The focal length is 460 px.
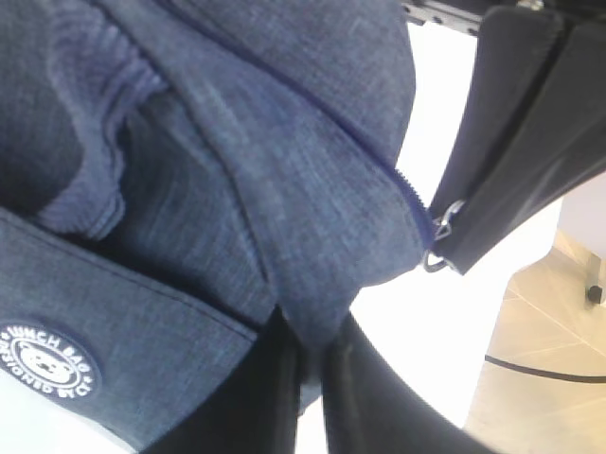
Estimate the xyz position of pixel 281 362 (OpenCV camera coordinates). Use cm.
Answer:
(-0.4, 2.8, 8.7)

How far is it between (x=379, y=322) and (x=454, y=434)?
0.22 meters

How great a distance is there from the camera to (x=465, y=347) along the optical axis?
303 mm

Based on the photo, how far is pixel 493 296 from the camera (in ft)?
1.07

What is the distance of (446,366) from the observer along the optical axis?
0.29 meters

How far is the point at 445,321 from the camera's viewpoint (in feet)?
0.99

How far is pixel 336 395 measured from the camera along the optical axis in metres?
0.08

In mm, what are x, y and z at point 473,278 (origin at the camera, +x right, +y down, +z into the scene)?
(117, 45, 323)

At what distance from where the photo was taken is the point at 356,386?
0.08 metres

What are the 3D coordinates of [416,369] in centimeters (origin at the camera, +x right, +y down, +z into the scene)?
(6.6, 9.3, 28.0)

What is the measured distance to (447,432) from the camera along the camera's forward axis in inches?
2.56

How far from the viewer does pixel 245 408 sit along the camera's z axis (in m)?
0.07

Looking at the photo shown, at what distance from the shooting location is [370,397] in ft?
0.25
